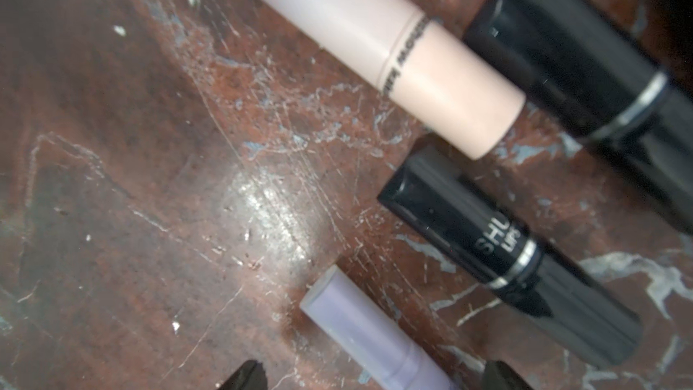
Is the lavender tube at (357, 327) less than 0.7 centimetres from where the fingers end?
no
